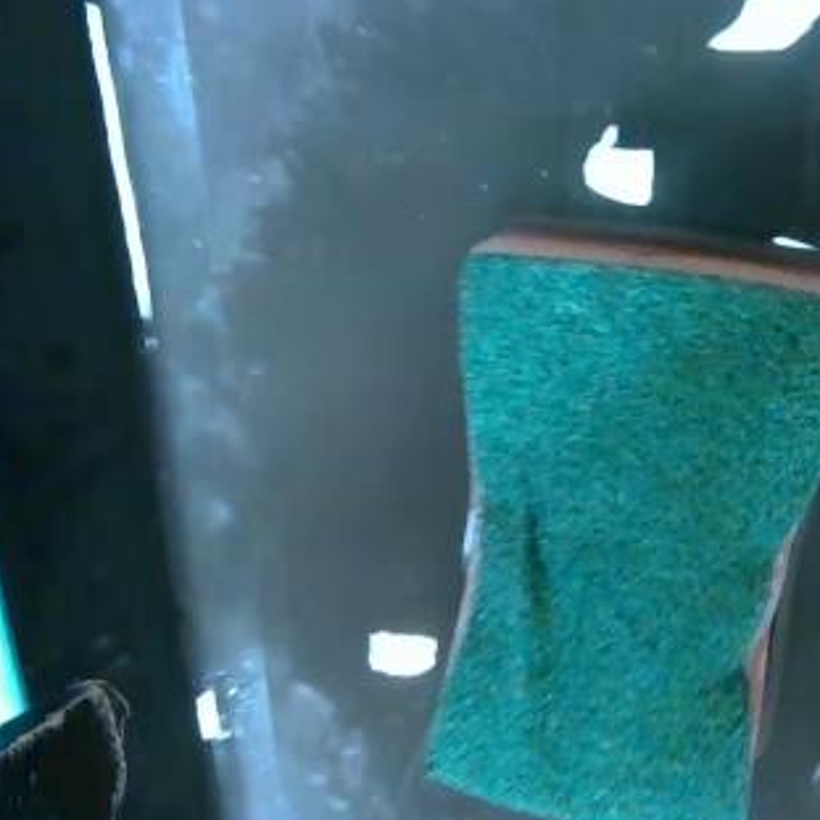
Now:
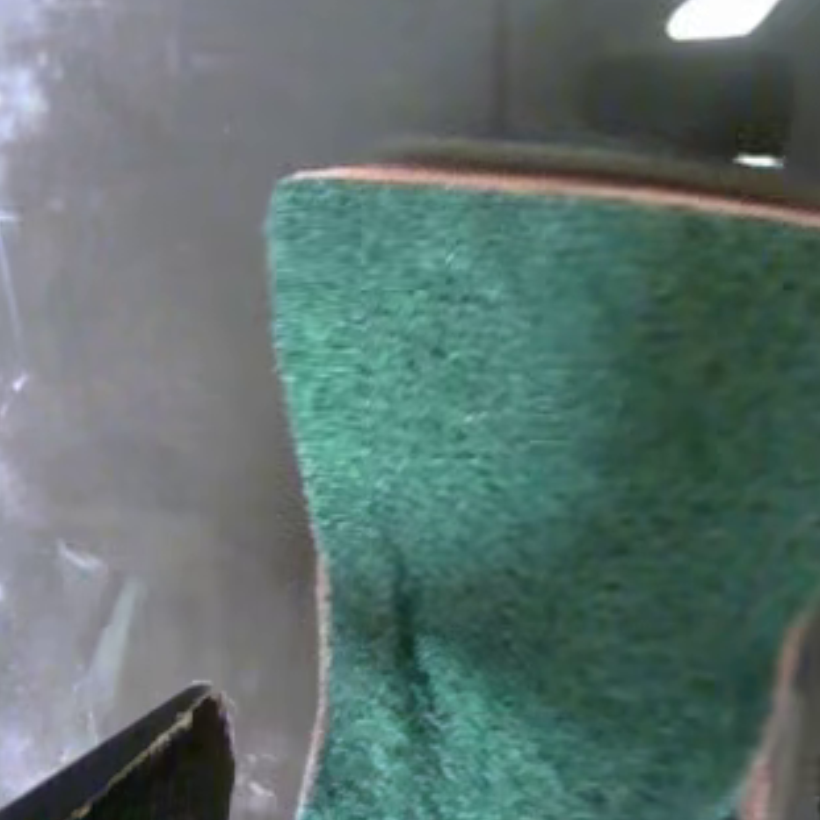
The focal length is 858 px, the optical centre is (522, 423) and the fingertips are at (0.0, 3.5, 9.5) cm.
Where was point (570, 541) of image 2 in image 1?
[640, 480]
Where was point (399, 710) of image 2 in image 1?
[527, 587]
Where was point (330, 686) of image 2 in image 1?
[481, 573]
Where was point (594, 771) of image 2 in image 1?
[651, 625]
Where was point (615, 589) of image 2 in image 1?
[668, 509]
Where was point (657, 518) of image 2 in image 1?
[695, 466]
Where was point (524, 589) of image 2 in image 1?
[611, 510]
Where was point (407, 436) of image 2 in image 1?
[541, 412]
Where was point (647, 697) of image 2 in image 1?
[686, 579]
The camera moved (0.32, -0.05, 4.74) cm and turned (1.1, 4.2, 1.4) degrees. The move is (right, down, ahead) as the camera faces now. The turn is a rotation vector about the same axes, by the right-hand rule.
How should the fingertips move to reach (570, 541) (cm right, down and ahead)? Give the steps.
In image 1: (640, 480)
Lens distortion: small
Without the rotation = (640, 480) rotated by (-1.1, -4.2, -1.4) degrees = (578, 494)
Parallax in y = 494 - 541 = -47 px
Pixels from centre = 494 - 423 = 71 px
Depth = (focal length * move down - pixels from centre * move ahead) / parallax = (858 * (-0.05) - 71 * 4.74) / (-47) = (-42.9 - 336.54) / (-47) = -379.44 / (-47) = 8.1 cm
Right of the camera = (x - centre x) * depth / focal length = (570 - 522) * 8.1 / 858 = 0.5 cm
Down from the camera = (y - centre y) * depth / focal length = (541 - 423) * 8.1 / 858 = 1.1 cm
From the fingertips = (right, down, depth) - fingertips = (0.5, 1.1, 8.1) - (0.0, 3.5, 9.5) = (0.5, -2.4, -1.4) cm
If I closed now, would that point be between the fingertips? no
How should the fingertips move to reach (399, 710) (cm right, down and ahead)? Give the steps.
In image 1: (527, 587)
Lens distortion: small
Without the rotation = (527, 587) rotated by (-1.1, -4.2, -1.4) degrees = (468, 605)
Parallax in y = 605 - 710 = -105 px
Pixels from centre = 605 - 423 = 182 px
Depth = (focal length * move down - pixels from centre * move ahead) / parallax = (858 * (-0.05) - 182 * 4.74) / (-105) = (-42.9 - 862.68) / (-105) = -905.58 / (-105) = 8.6 cm
Right of the camera = (x - centre x) * depth / focal length = (399 - 522) * 8.6 / 858 = -1.2 cm
Down from the camera = (y - centre y) * depth / focal length = (710 - 423) * 8.6 / 858 = 2.9 cm
From the fingertips = (right, down, depth) - fingertips = (-1.2, 2.9, 8.6) - (0.0, 3.5, 9.5) = (-1.2, -0.6, -0.9) cm
If I closed now, would that point be between the fingertips? yes
